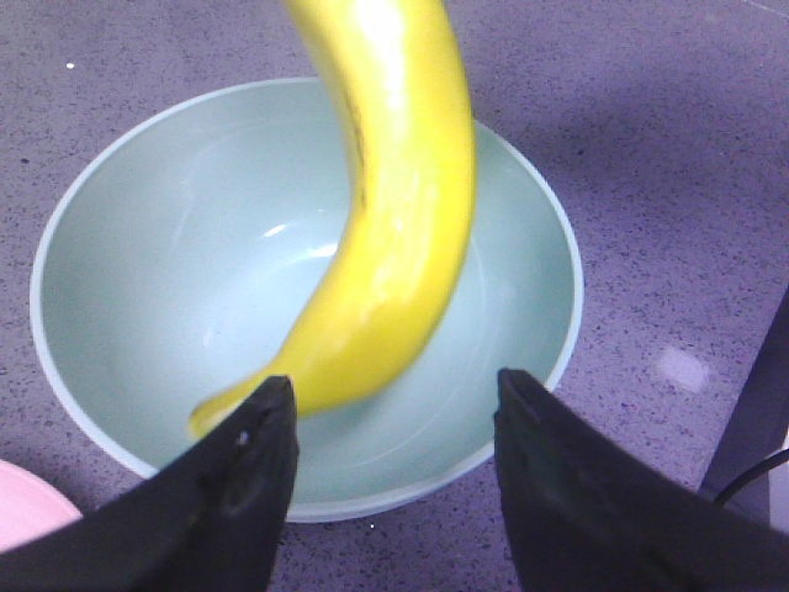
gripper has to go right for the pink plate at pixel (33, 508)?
no
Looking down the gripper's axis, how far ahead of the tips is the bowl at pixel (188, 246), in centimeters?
around 17.7cm
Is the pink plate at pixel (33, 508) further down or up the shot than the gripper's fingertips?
down
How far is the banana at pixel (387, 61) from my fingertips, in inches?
around 3.9in
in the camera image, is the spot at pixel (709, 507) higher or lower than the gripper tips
lower
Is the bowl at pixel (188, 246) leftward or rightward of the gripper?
left
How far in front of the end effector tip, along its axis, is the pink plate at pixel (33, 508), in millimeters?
around 93mm
